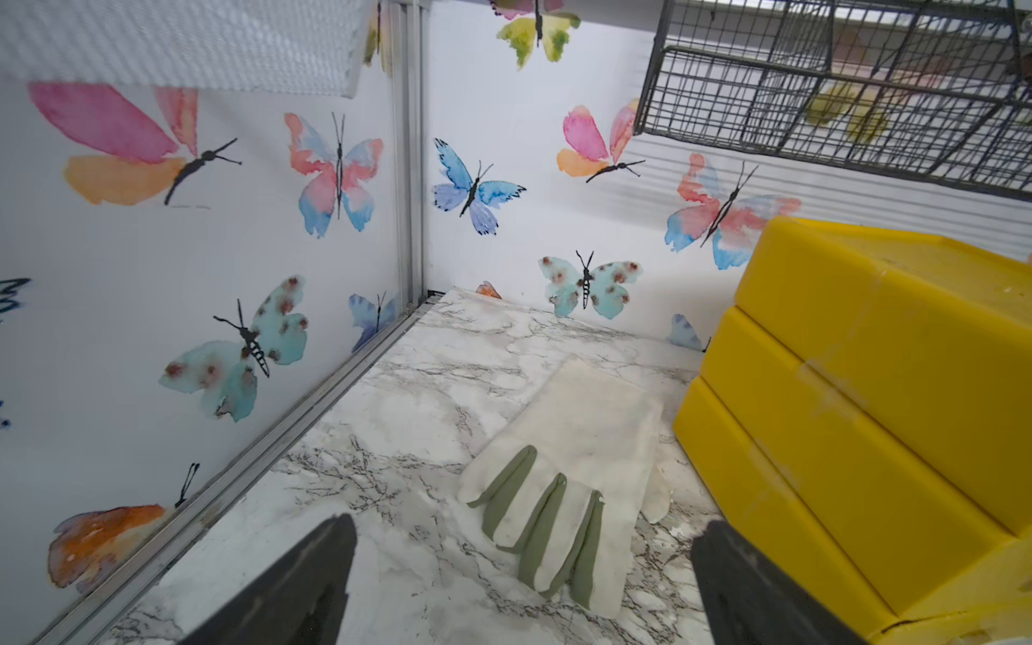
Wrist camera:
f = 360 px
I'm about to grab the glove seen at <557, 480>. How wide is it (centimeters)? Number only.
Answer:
14.3
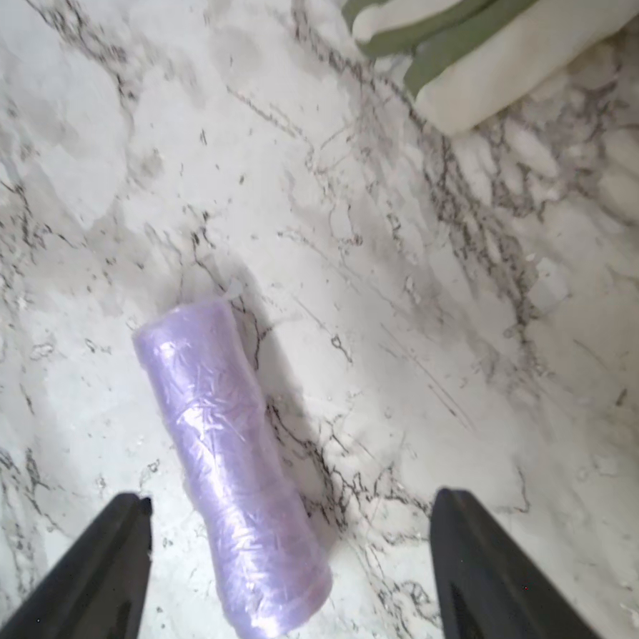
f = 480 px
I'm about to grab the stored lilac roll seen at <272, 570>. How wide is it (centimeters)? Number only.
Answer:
3.2
